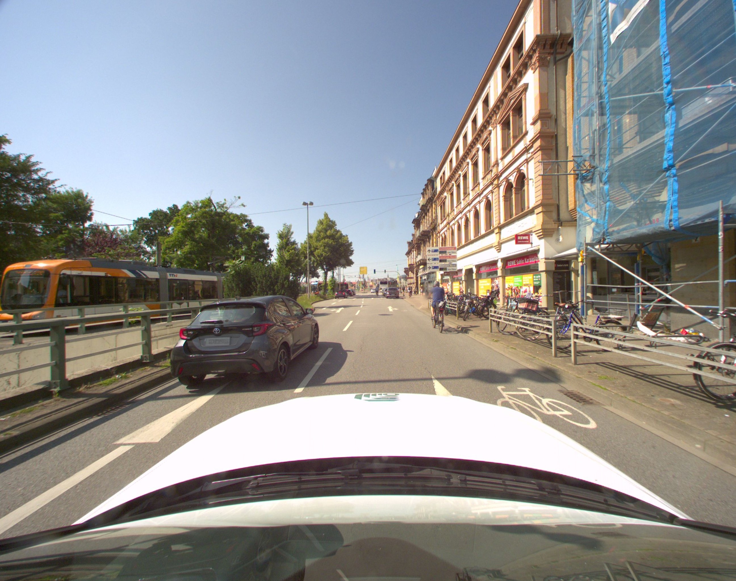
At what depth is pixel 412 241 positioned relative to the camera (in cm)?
6372

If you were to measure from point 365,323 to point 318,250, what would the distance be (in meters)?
31.5

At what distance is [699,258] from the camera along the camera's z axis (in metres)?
6.87

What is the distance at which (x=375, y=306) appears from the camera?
72.6ft

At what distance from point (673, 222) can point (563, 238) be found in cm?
770

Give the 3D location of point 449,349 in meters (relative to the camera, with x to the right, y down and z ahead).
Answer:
(1.86, 1.46, 6.74)

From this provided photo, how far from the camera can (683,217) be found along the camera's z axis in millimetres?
5557

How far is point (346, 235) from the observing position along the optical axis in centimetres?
4488

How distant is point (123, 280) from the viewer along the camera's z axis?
54.4 feet

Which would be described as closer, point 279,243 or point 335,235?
point 279,243

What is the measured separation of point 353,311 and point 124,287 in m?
13.9

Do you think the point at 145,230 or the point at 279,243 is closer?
the point at 279,243

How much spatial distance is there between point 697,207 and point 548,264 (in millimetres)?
8073

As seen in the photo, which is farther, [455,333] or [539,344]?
[455,333]

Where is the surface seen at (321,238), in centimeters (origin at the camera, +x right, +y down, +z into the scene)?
(-794, -768, 4227)

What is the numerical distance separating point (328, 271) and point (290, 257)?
23.2 m

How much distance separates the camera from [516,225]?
1577 cm

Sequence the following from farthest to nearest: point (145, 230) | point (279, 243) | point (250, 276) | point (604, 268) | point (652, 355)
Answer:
1. point (145, 230)
2. point (279, 243)
3. point (250, 276)
4. point (604, 268)
5. point (652, 355)

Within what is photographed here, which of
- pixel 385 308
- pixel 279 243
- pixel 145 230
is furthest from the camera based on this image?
pixel 145 230

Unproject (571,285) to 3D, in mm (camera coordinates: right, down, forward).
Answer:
(9551, -158, 13291)

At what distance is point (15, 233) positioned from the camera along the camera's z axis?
18890 mm

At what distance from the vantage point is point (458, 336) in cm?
850

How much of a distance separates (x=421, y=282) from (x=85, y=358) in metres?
44.2
